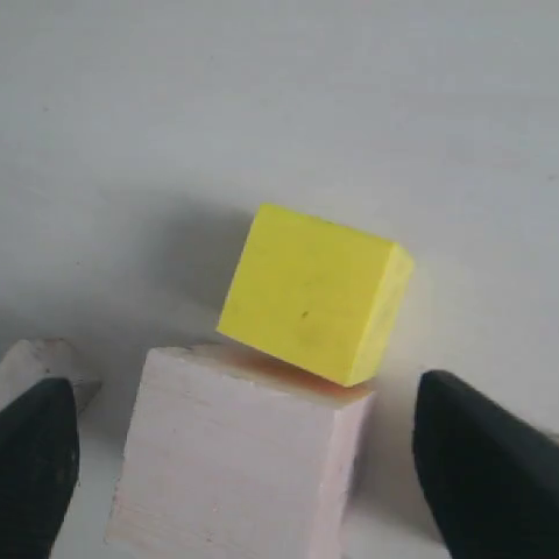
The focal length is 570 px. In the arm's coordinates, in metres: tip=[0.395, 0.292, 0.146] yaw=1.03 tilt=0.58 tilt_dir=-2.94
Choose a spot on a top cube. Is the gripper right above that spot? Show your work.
Top cube: at (317, 285)
Spot straight below the gripper: (351, 364)
Error right in the image ≈ -0.014 m
Error up in the image ≈ 0.029 m
Image right, in the arm's axes = (cos(yaw), sin(yaw)) = (cos(1.03), sin(1.03)) = (0.515, 0.857)
Image up, in the arm's axes = (-sin(yaw), cos(yaw)) = (-0.857, 0.515)
Move = error right × image right + error up × image up = -0.014 × (0.515, 0.857) + 0.029 × (-0.857, 0.515) = (-0.032, 0.003) m
Goal = tip + move = (0.395, 0.292) + (-0.032, 0.003) = (0.363, 0.295) m
Distance to move = √((-0.032)² + 0.003²) = 0.032 m
Lined up (within 0.02 m)? 0.032 ≥ 0.02, so no
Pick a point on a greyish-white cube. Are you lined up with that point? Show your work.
Greyish-white cube: at (242, 445)
Spot straight below the gripper: (351, 364)
Error right in the image ≈ -0.035 m
Error up in the image ≈ -0.029 m
Image right, in the arm's axes = (cos(yaw), sin(yaw)) = (cos(1.03), sin(1.03)) = (0.515, 0.857)
Image up, in the arm's axes = (-sin(yaw), cos(yaw)) = (-0.857, 0.515)
Move = error right × image right + error up × image up = -0.035 × (0.515, 0.857) + (-0.029) × (-0.857, 0.515) = (0.007, -0.045) m
Goal = tip + move = (0.395, 0.292) + (0.007, -0.045) = (0.402, 0.247) m
Distance to move = √(0.007² + (-0.045)²) = 0.046 m
Lined up (within 0.02 m)? 0.046 ≥ 0.02, so no
